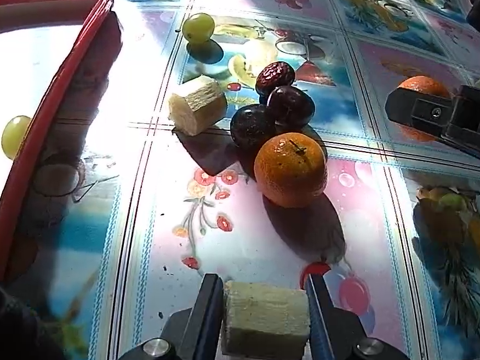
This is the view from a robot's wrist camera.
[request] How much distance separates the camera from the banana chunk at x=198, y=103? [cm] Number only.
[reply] 17.1
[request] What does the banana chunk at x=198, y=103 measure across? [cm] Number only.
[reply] 3.3
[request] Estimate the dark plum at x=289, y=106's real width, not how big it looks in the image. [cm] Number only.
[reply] 2.7
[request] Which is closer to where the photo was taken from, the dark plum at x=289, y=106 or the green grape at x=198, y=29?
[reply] dark plum
